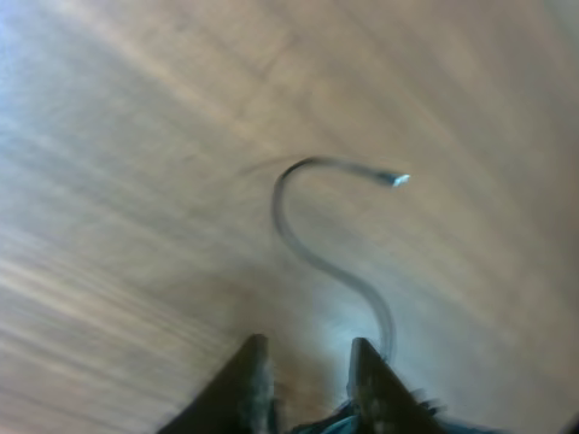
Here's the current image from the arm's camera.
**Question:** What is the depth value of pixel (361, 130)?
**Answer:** 336 millimeters

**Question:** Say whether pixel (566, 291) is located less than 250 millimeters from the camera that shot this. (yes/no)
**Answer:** no

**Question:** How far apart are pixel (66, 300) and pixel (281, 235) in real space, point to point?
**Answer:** 145 millimeters

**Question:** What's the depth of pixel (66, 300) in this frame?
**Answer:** 236 millimeters

